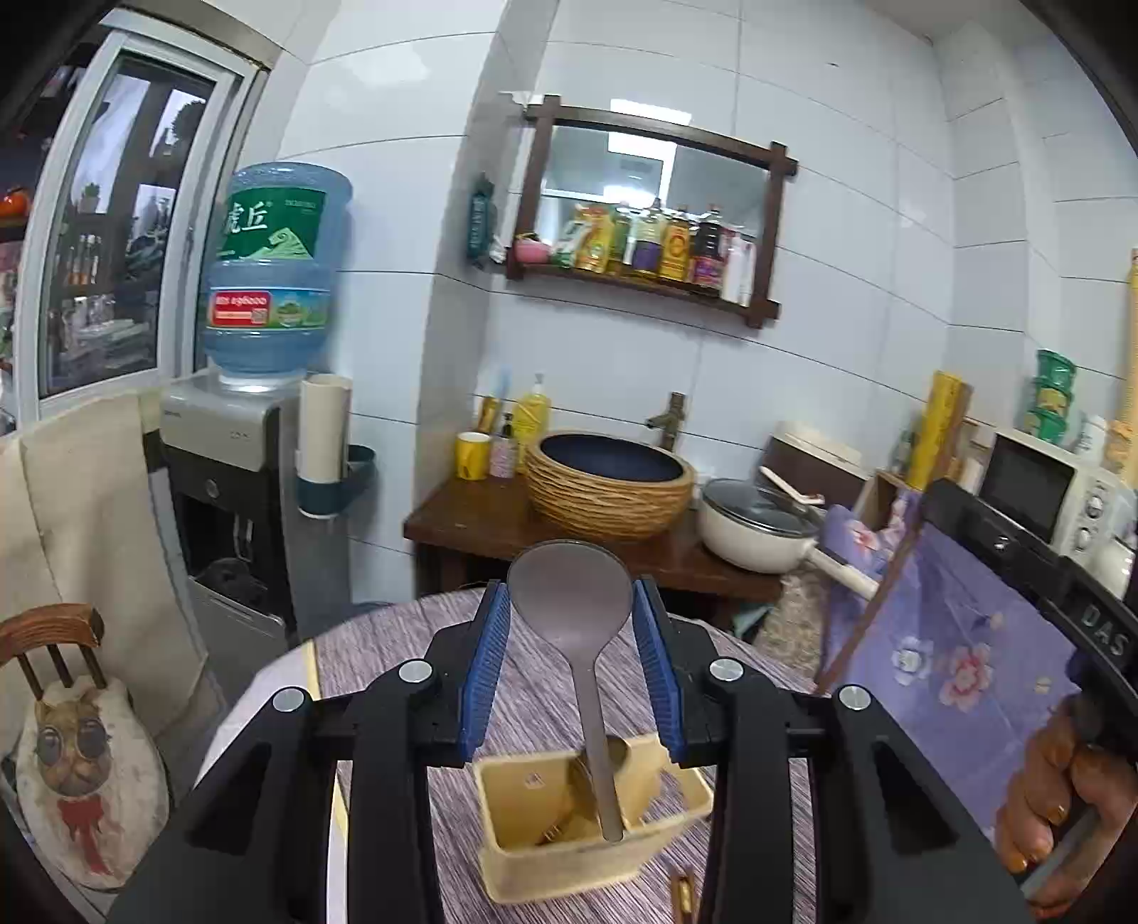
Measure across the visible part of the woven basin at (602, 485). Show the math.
True size ≈ 33.9 cm
Opposite edges: (525, 474), (687, 503)
Size in pixels = √((687 - 525)² + (503 - 474)²) = 165 px
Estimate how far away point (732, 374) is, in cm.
113.5
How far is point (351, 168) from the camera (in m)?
0.653
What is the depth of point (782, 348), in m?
1.099
